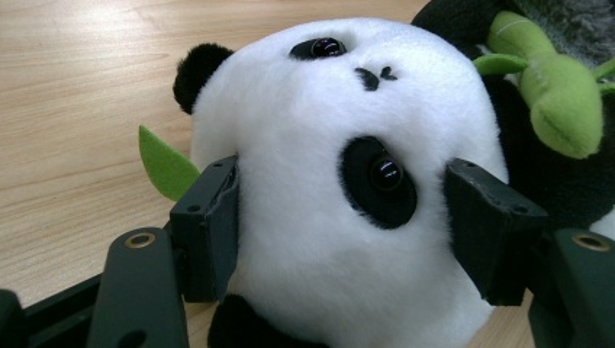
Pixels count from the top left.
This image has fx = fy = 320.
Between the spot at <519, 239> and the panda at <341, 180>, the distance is 2.0 inches.
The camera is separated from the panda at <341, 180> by 4.0 inches.
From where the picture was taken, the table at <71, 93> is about 6.5 inches away.
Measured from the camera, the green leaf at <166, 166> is 4.4 inches away.
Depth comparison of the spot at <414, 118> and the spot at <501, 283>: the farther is the spot at <414, 118>.
